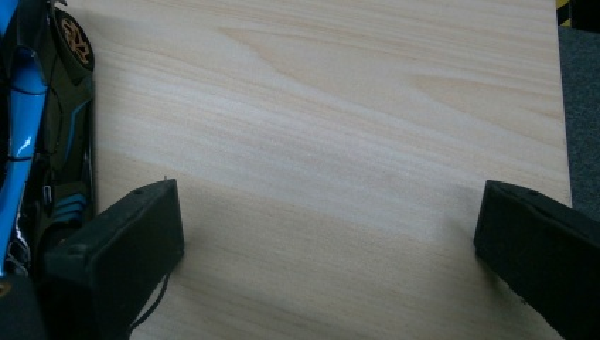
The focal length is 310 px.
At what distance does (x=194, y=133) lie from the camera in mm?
116

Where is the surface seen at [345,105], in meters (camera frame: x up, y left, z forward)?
(0.025, -0.018, 0.121)

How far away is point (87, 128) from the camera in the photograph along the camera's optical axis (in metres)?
0.112

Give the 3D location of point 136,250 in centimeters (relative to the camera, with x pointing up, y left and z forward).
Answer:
(-1.7, 3.4, 6.3)

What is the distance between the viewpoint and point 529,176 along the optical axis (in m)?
0.108

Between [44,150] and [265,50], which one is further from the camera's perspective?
[265,50]

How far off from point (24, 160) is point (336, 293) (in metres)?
0.095

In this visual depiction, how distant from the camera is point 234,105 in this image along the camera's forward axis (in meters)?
0.122

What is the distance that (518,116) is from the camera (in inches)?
4.66

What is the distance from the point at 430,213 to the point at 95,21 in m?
0.167

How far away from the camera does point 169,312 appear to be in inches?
3.58

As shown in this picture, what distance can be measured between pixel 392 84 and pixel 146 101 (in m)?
0.100

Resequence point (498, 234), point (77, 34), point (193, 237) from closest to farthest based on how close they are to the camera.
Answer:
1. point (498, 234)
2. point (193, 237)
3. point (77, 34)

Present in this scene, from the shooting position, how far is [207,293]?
0.305 ft

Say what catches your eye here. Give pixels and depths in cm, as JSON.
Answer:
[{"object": "toy car", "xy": [43, 142], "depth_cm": 8.7}]

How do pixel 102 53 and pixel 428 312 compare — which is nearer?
pixel 428 312

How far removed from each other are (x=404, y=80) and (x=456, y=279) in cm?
7.8

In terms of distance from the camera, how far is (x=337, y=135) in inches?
4.55
